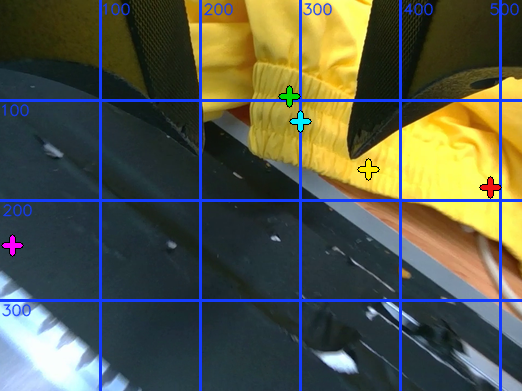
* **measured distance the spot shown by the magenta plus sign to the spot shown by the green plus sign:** 14.4 centimetres
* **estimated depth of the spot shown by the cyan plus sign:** 18.7 centimetres
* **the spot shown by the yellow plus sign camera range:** 21.6 centimetres
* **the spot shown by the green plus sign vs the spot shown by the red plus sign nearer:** the spot shown by the green plus sign
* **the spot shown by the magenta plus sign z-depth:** 15.2 centimetres
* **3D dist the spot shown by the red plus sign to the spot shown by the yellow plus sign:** 8.9 centimetres
